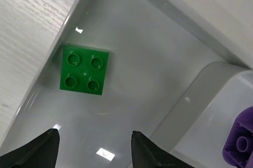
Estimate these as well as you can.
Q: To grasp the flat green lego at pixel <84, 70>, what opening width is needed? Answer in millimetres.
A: 31 millimetres
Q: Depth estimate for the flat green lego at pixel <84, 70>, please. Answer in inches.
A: 6.0 inches
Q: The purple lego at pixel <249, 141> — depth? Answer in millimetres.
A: 168 millimetres
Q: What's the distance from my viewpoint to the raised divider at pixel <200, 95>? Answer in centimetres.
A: 15.7 centimetres
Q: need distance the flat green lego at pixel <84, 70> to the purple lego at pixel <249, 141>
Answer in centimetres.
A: 14.0 centimetres
